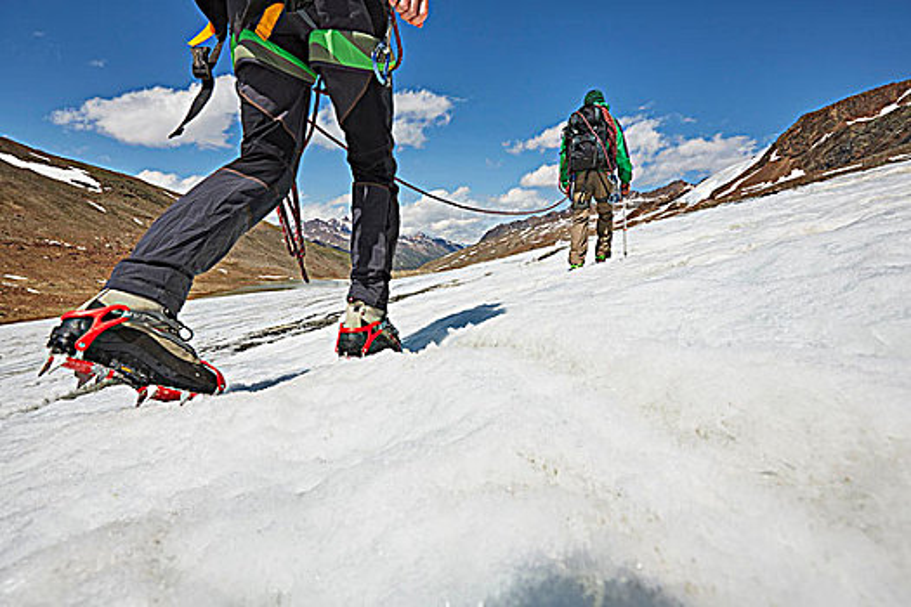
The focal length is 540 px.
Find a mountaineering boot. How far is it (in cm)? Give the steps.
Position in the image: (132, 347)
Opposite edges: (61, 323), (222, 380)
Size in pixels = √((222 - 61)² + (380 - 323)²) = 171 px
True size ≈ 28.0 cm
Depth = focal length · true size / size in pixels = 540 · 28.0 / 171 = 88.4 cm
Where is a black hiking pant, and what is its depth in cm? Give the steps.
Position in the image: (273, 181)
Opposite edges: (106, 285), (391, 118)
Size in pixels = √((391 - 106)² + (285 - 118)²) = 330 px
True size ≈ 61.8 cm
Depth = focal length · true size / size in pixels = 540 · 61.8 / 330 = 101.1 cm
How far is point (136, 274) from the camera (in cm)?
91.4
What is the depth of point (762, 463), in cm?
72.3
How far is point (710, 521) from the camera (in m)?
0.692
